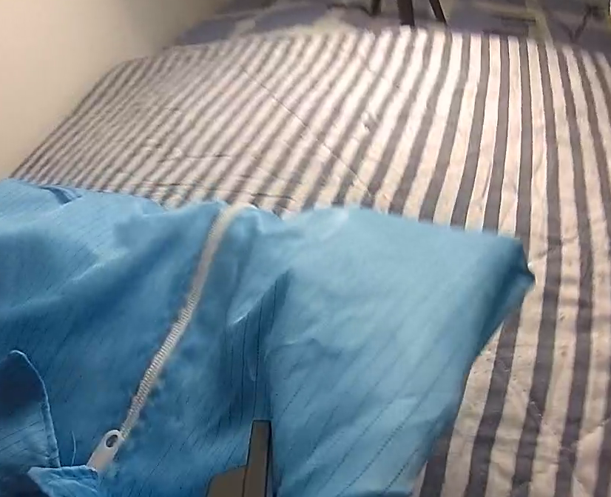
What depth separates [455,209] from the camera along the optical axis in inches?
12.82

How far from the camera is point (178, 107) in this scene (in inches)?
20.72

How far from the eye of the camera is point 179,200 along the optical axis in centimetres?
39.8

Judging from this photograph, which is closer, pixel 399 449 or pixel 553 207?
pixel 399 449

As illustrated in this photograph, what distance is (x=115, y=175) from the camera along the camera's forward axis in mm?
454

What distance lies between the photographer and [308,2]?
2.514 ft

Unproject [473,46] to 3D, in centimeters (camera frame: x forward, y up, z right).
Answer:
(51.1, 25.9, 21.2)

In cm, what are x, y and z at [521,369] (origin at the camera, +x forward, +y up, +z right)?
(23.5, -6.5, 12.4)

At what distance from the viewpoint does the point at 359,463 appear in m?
0.083

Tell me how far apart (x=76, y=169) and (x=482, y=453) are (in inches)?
19.51

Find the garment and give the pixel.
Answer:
(200,333)

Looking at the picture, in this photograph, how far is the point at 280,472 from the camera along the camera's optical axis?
0.297 feet

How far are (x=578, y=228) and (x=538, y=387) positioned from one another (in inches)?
5.31

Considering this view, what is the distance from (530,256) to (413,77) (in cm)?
27.1

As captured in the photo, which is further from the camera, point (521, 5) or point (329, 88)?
point (521, 5)

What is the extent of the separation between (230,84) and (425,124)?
0.256 m

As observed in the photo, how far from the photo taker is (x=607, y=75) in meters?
0.436

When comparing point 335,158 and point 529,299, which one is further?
point 335,158
